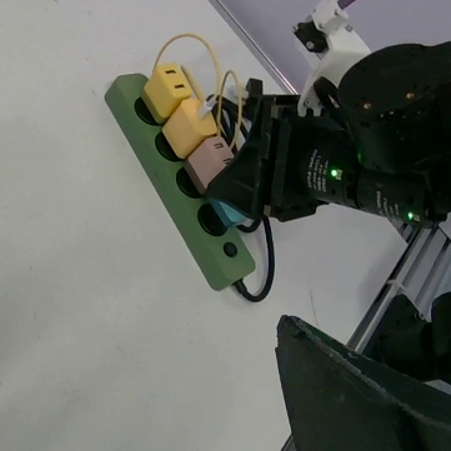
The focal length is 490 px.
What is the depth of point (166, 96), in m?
0.486
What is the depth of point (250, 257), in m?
0.512
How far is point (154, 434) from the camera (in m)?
0.420
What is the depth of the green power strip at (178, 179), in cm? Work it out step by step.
True span: about 24.6 cm
Edges: (119, 76), (236, 280)
Span in the image = sqrt((236 - 119)^2 + (280 - 76)^2) = 235 px
Depth = focal length * true span / span in the image = 490 * 24.6 / 235 = 51.3 cm
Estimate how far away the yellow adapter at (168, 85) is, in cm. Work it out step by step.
True span: about 4.7 cm
Edges: (148, 106), (181, 73)
Span in the image = sqrt((181 - 148)^2 + (106 - 73)^2) = 47 px
Depth = focal length * true span / span in the image = 490 * 4.7 / 47 = 49.0 cm
